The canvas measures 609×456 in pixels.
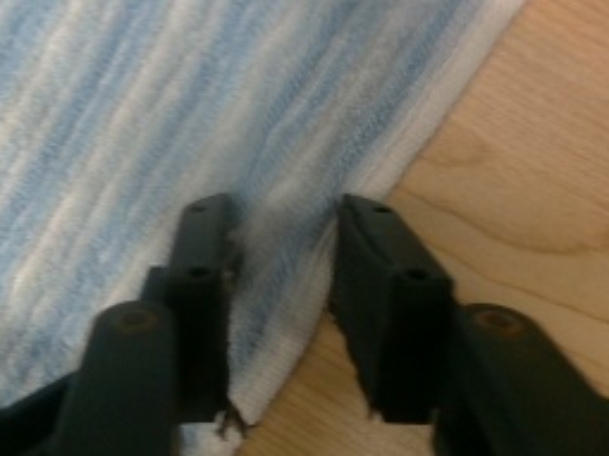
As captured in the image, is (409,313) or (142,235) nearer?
(409,313)

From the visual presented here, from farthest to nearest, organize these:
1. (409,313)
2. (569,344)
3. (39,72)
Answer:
1. (569,344)
2. (39,72)
3. (409,313)

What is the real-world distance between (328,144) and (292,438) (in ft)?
0.217

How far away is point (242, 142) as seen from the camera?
4.21 inches

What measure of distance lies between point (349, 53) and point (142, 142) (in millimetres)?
46

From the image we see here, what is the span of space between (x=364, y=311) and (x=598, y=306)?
6.8 centimetres

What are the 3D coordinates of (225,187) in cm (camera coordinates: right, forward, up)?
(-1.7, 10.8, 0.9)

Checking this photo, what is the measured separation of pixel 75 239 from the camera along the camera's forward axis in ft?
0.348

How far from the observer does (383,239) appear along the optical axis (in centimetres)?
8.1

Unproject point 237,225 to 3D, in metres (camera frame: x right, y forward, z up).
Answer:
(-0.014, 0.103, 0.000)

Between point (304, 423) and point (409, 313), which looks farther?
point (304, 423)

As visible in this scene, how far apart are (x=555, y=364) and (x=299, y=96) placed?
6.7cm

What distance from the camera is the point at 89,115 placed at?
0.102 m

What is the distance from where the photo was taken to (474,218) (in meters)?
0.115

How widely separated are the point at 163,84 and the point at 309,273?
0.161ft

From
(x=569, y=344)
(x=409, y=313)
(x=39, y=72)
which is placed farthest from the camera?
(x=569, y=344)

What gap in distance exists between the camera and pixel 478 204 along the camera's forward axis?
0.115 m

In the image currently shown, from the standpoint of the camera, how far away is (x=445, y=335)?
7.6cm

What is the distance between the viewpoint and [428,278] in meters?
0.075

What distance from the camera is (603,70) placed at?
113mm

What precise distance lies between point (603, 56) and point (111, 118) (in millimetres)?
101

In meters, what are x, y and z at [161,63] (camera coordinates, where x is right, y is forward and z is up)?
(-0.029, 0.102, 0.034)
